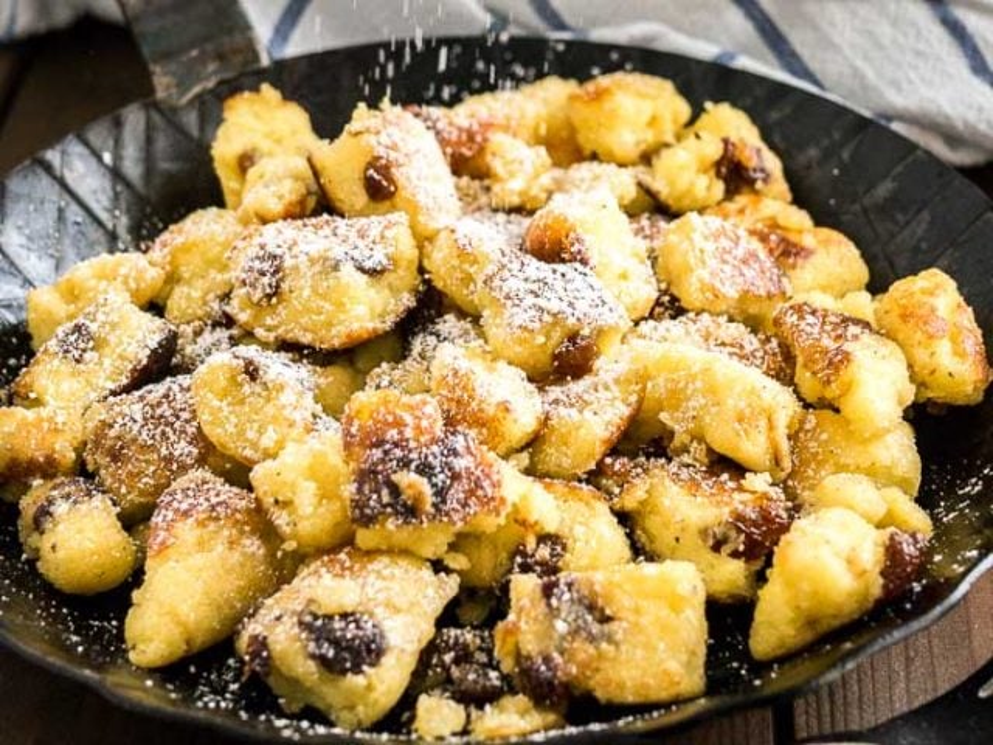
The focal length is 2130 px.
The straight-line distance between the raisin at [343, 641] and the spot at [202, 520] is 54 millimetres.
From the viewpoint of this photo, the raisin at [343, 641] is 457 millimetres away.
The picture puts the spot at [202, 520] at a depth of 490 millimetres.
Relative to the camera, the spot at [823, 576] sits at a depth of 463 millimetres.
